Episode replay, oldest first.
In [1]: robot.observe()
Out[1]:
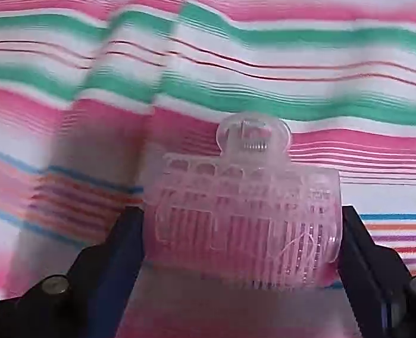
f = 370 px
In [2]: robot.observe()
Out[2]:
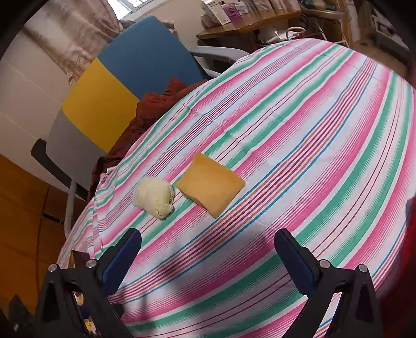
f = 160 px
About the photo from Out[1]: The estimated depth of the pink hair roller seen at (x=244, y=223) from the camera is 107 millimeters.
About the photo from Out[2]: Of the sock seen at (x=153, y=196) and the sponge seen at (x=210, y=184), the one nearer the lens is the sponge.
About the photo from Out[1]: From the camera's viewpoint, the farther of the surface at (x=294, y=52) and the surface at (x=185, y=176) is the surface at (x=294, y=52).
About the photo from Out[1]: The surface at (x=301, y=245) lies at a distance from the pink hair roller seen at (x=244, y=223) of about 18 millimeters.
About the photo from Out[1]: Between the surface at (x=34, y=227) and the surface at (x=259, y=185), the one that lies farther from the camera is the surface at (x=34, y=227).
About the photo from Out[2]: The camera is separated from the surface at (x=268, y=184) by 179 millimeters.
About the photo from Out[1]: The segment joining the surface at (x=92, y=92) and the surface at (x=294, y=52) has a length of 108 millimeters.
